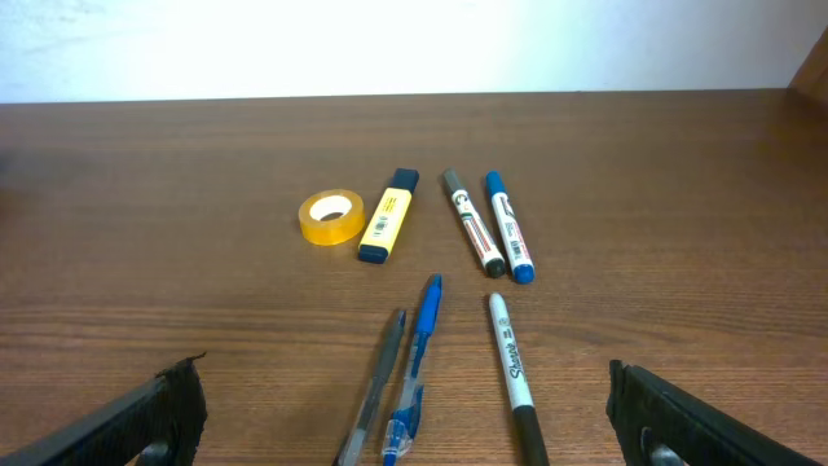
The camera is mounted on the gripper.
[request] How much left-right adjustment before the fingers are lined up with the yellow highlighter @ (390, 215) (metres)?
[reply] 0.019 m to the left to line up with the yellow highlighter @ (390, 215).
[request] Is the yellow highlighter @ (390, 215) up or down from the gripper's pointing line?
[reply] For pointing at the yellow highlighter @ (390, 215), the required vertical shift in the end effector's frame is down.
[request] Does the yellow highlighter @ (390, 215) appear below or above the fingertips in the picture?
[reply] In the picture, the yellow highlighter @ (390, 215) is above the fingertips.
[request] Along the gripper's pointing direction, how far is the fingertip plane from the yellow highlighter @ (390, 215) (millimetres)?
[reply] 259 mm in the pointing direction.
